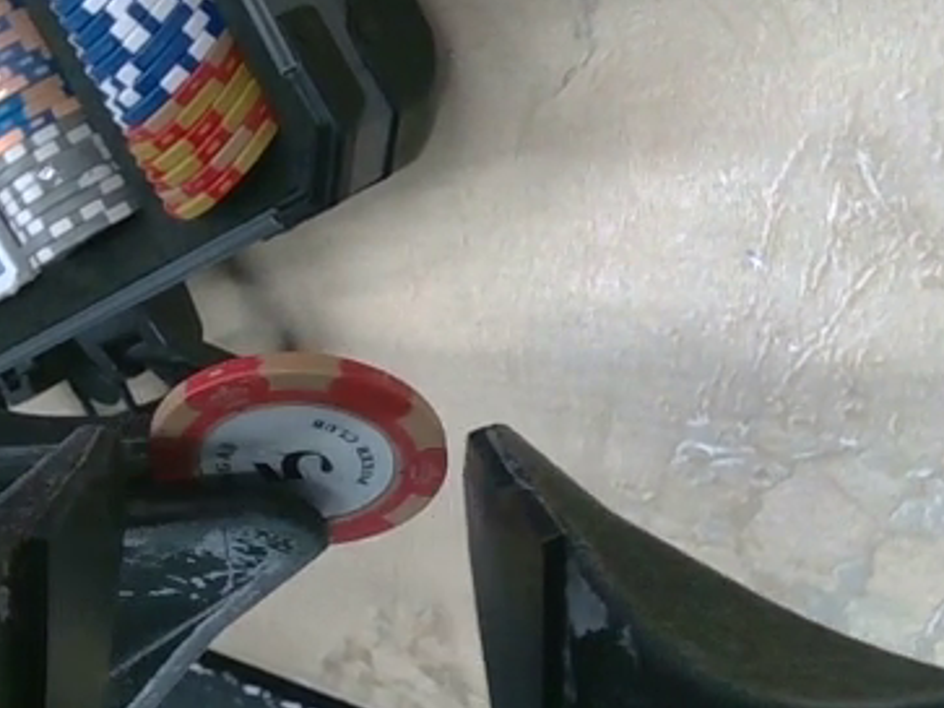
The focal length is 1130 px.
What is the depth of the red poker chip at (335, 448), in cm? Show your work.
Actual size ≈ 3.8 cm
Edge pixels: (174, 388), (438, 486)
Size in the image = √((438 − 174)² + (486 − 388)²) = 282 px
Depth = focal length × actual size / size in the image = 1130 × 3.8 / 282 = 15.2 cm
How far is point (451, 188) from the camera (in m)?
0.273
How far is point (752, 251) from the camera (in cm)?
23.0
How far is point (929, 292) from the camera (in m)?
0.211
